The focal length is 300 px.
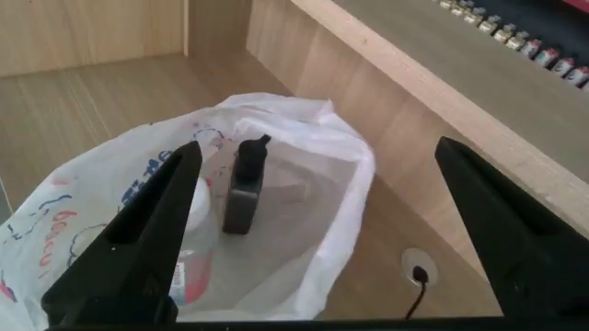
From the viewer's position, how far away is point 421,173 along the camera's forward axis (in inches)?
18.30

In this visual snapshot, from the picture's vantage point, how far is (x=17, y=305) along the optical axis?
18.4 centimetres

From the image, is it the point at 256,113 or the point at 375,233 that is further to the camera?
the point at 375,233

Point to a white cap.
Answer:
(199,204)

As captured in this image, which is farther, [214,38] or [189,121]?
[214,38]

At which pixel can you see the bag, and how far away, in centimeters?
(322,147), 33.4 centimeters

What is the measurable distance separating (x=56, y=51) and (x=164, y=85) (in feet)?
0.561

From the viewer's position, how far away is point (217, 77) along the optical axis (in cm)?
57.2

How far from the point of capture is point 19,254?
7.59 inches

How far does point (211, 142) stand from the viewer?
0.317 m

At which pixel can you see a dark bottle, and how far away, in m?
(244, 188), 0.322 m

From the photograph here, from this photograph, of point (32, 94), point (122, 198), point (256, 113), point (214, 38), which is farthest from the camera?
point (214, 38)

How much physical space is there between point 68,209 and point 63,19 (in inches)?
16.06

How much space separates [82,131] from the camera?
0.423 m

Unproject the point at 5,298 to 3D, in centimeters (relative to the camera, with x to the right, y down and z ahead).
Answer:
(-18.5, 8.7, 18.8)

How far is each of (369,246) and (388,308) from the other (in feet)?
0.276

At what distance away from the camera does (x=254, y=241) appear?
0.377 m

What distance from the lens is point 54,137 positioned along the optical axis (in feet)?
1.333

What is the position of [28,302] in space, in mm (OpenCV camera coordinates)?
(-163, 86, 181)

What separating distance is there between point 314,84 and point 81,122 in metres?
0.383
